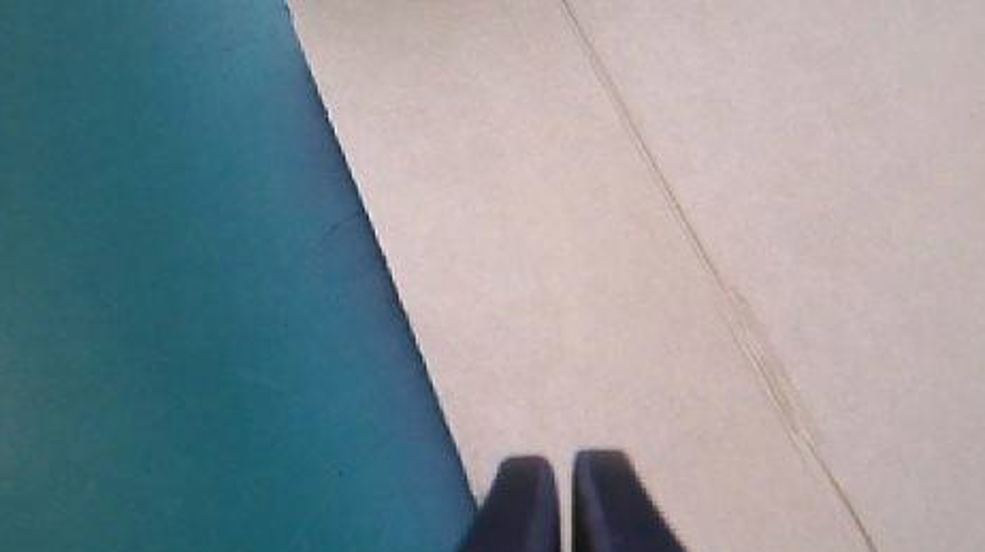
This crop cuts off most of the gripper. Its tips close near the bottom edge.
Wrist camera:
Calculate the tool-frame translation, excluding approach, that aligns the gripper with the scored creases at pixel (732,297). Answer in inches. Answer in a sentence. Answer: You'd move 2.3 inches to the right and 2.3 inches down.
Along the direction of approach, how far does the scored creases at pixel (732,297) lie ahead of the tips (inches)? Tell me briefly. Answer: 8.1 inches from the fingertips.
